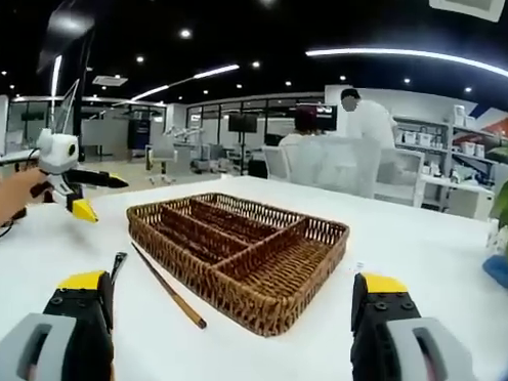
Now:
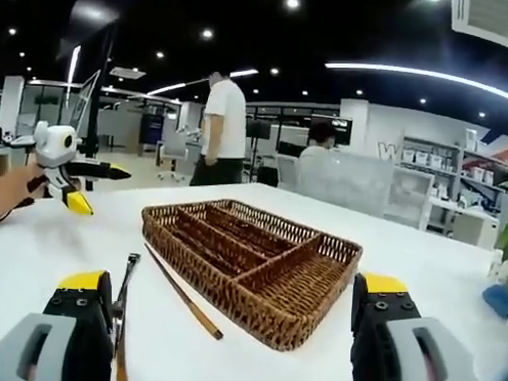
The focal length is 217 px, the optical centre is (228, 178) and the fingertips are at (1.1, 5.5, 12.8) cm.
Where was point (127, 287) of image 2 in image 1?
[114, 284]
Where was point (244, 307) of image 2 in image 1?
[225, 294]
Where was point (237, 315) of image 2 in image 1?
[219, 303]
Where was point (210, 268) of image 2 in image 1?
[190, 258]
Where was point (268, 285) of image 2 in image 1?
[253, 272]
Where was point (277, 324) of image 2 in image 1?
[258, 308]
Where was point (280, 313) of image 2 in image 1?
[259, 297]
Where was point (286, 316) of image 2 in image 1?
[265, 300]
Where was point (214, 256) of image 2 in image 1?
[199, 248]
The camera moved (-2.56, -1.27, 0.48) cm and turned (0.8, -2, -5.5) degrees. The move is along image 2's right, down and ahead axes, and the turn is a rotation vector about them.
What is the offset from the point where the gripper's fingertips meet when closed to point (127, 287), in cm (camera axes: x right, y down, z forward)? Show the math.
In image 1: (114, 284)
Lens distortion: too large to triangulate
Depth: about 24.0 cm
Right of the camera: about -13.5 cm
Down from the camera: about 14.6 cm
Offset = (right, down, depth) - fingertips = (-13.5, 14.6, 24.0) - (1.1, 5.5, 12.8) = (-14.6, 9.1, 11.2) cm
Between the fingers? no
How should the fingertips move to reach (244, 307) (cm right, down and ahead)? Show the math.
In image 1: (225, 294)
Lens distortion: too large to triangulate
Depth: about 20.3 cm
Right of the camera: about 1.6 cm
Down from the camera: about 13.9 cm
Offset = (right, down, depth) - fingertips = (1.6, 13.9, 20.3) - (1.1, 5.5, 12.8) = (0.5, 8.4, 7.5) cm
Between the fingers? no
